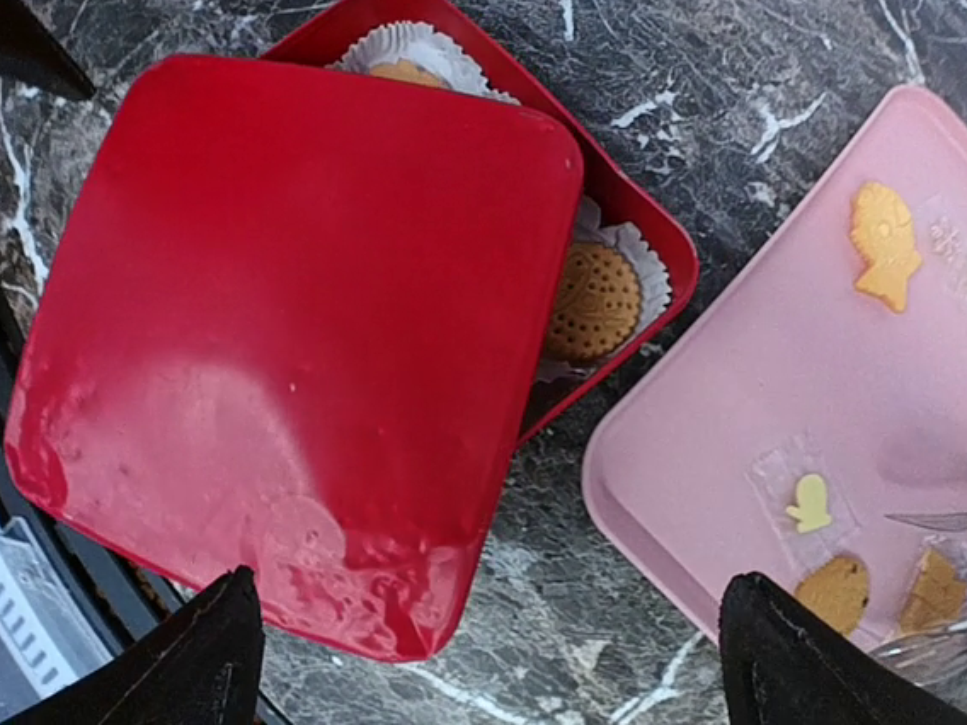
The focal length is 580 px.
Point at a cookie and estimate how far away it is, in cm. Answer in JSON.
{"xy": [598, 300], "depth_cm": 23.1}
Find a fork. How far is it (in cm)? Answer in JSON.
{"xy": [926, 657], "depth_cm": 19.8}
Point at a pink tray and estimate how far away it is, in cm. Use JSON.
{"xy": [898, 397], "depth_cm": 23.1}
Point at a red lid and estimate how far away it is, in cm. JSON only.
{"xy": [280, 358], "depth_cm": 16.7}
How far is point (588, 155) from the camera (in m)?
0.213
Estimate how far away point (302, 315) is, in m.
0.170
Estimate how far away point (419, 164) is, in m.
0.181
